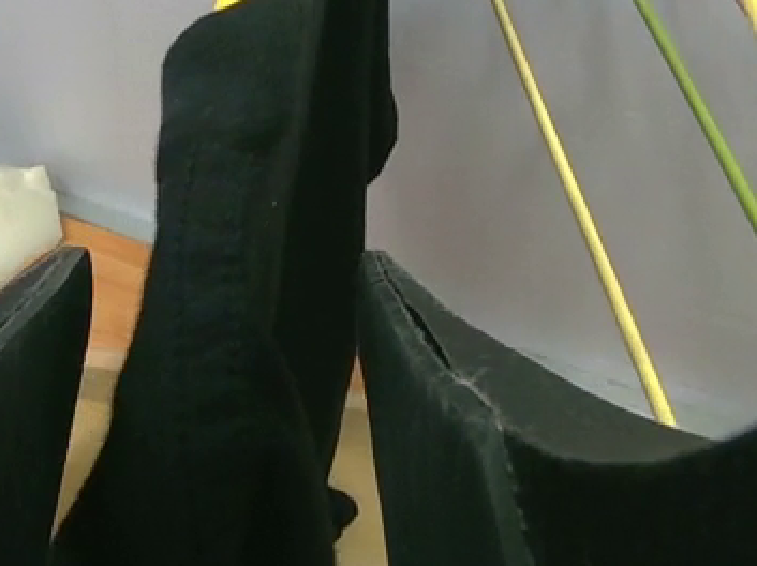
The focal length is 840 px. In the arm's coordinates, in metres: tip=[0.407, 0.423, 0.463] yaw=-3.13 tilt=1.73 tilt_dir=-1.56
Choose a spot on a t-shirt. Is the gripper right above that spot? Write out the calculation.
T-shirt: at (194, 554)
Going straight down, the gripper lands at: (221, 271)
Gap right in the image ≈ -0.002 m
Gap up in the image ≈ -0.050 m
Image right, in the arm's axes = (cos(yaw), sin(yaw)) = (cos(-3.13), sin(-3.13)) = (-1.000, -0.012)
Image up, in the arm's axes = (-sin(yaw), cos(yaw)) = (0.012, -1.000)
Move = gap right × image right + gap up × image up = -0.002 × (-1.000, -0.012) + (-0.050) × (0.012, -1.000) = (0.001, 0.050) m
Target = tip + move = (0.407, 0.423) + (0.001, 0.050) = (0.408, 0.473) m
Distance to move = √(0.001² + 0.050²) = 0.050 m
Lined up (within 0.02 m)? 0.050 ≥ 0.02, so no
